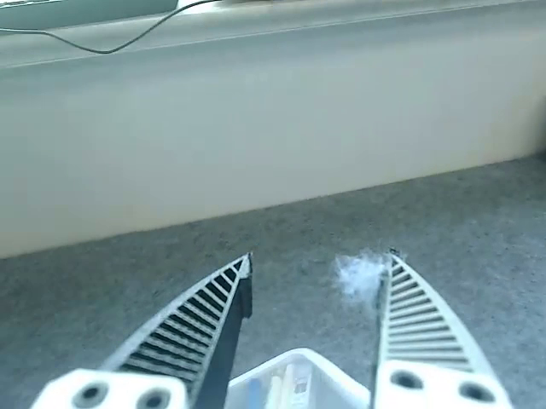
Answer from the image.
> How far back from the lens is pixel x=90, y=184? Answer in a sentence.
From the lens, pixel x=90, y=184 is about 47.1 cm away.
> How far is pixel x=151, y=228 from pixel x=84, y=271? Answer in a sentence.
The 3D distance between pixel x=151, y=228 and pixel x=84, y=271 comes to 9.7 cm.
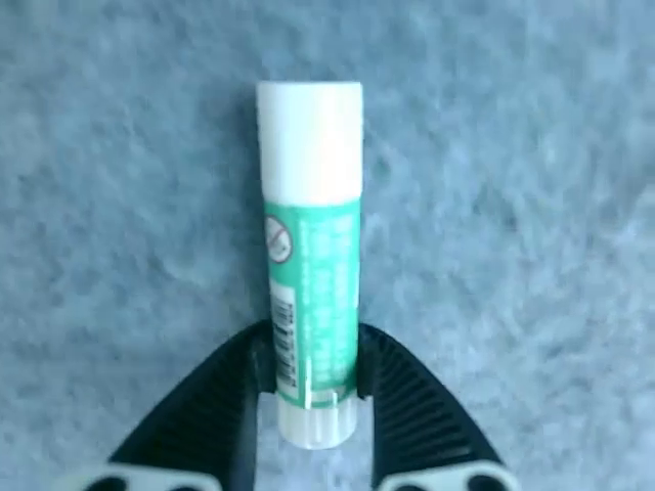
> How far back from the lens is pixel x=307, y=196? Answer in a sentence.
From the lens, pixel x=307, y=196 is about 9.0 cm away.
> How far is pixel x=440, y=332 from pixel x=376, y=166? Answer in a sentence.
The 3D distance between pixel x=440, y=332 and pixel x=376, y=166 comes to 5.1 cm.
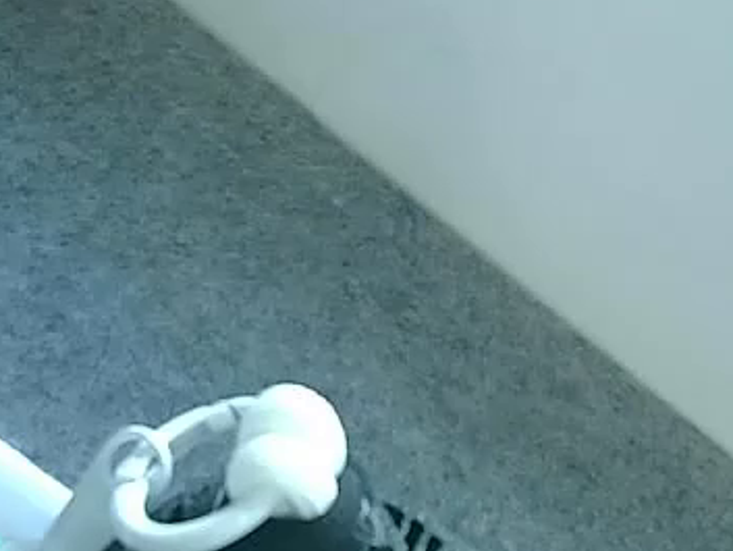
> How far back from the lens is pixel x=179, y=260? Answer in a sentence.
From the lens, pixel x=179, y=260 is about 39.4 cm away.
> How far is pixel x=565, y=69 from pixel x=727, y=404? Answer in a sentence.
The 3D distance between pixel x=565, y=69 and pixel x=727, y=404 comes to 16.3 cm.
